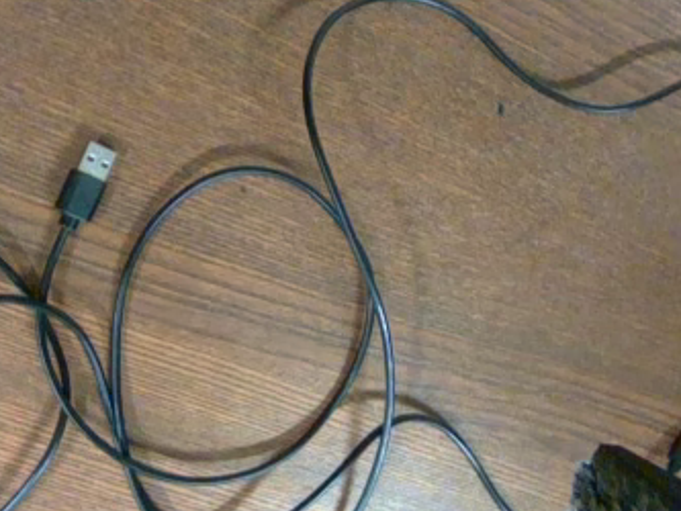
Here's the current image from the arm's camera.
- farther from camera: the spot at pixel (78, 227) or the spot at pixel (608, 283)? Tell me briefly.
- I'd go with the spot at pixel (608, 283).
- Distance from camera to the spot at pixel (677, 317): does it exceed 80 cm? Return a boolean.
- False
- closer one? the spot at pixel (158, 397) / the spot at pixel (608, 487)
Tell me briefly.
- The spot at pixel (608, 487) sits closer.
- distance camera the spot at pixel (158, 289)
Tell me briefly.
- Somewhere near 26.5 cm.
